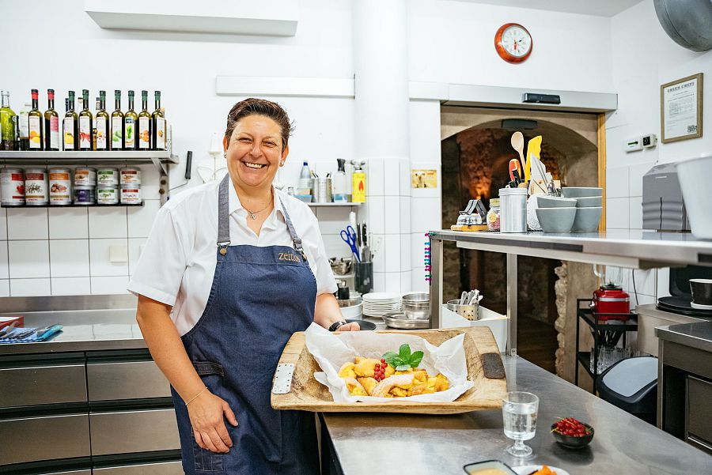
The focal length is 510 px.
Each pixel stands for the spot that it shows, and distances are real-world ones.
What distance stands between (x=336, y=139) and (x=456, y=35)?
1.15 m

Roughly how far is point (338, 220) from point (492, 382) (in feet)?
7.33

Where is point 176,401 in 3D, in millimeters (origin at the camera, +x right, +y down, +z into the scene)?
(-569, 523, 1611)

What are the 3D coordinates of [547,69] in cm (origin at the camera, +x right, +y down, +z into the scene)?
(142, -124, 374)

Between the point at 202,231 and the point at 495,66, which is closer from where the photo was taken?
the point at 202,231

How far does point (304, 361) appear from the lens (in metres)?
1.47

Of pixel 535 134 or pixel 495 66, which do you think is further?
pixel 535 134

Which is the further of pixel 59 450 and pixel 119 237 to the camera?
pixel 119 237

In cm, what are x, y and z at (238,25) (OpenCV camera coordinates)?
(-72, -130, 310)

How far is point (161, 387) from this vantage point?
2.52 m

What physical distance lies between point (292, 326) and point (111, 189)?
75.9 inches

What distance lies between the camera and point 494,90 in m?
3.57

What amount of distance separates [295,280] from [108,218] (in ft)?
6.63

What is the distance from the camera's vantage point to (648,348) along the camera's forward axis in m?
3.08

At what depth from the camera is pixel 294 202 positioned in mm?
1828

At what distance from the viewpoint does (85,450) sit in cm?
247

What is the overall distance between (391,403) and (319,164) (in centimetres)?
232

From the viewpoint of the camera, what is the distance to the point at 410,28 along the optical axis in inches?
138

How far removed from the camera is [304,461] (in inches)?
65.9

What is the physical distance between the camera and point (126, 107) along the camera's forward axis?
3129mm

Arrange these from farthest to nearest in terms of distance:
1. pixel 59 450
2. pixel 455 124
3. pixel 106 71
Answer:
pixel 455 124
pixel 106 71
pixel 59 450

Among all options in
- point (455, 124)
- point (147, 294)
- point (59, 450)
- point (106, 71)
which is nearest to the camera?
point (147, 294)

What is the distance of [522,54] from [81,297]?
11.1 ft
